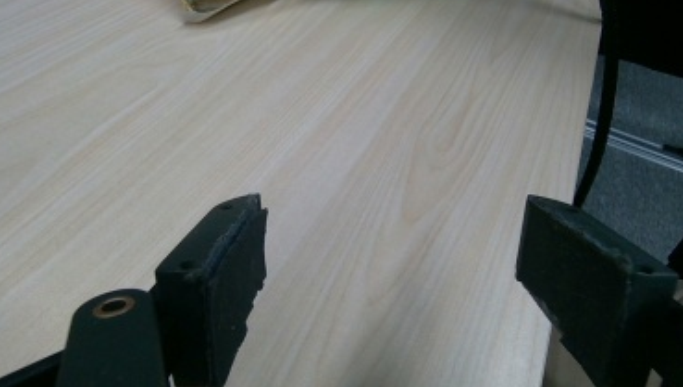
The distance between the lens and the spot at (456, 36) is 28.7 centimeters.
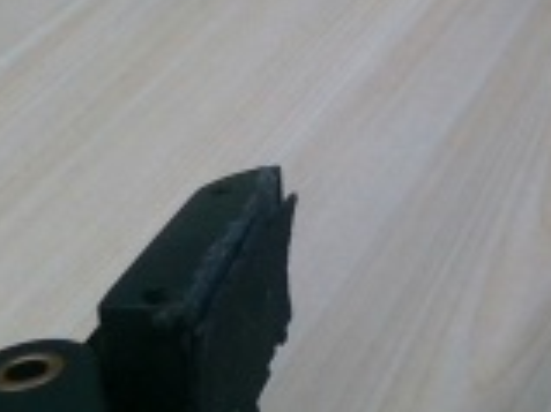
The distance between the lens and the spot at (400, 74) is 21.1 centimeters.
